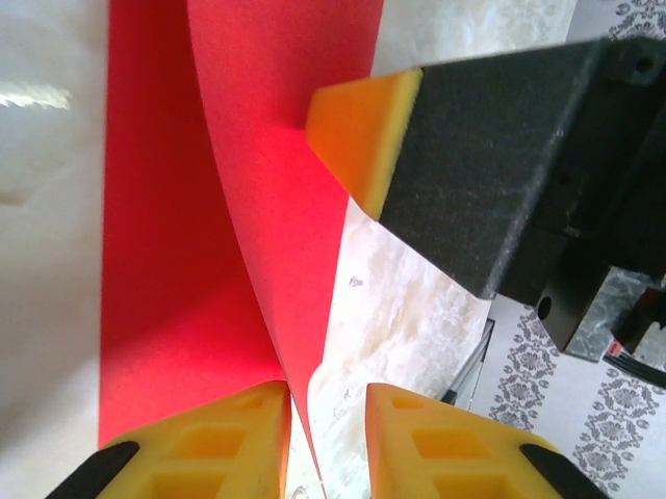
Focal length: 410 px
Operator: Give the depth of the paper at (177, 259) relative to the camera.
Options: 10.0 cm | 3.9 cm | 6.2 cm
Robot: 10.0 cm
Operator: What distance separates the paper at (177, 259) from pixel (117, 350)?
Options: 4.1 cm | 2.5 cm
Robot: 2.5 cm
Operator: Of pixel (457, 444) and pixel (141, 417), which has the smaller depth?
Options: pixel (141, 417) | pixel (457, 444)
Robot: pixel (457, 444)
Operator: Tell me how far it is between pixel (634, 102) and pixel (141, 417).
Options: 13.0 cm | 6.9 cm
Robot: 13.0 cm
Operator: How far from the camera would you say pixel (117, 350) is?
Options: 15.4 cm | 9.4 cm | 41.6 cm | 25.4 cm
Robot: 9.4 cm
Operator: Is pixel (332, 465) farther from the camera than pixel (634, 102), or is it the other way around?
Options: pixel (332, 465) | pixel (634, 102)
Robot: pixel (332, 465)
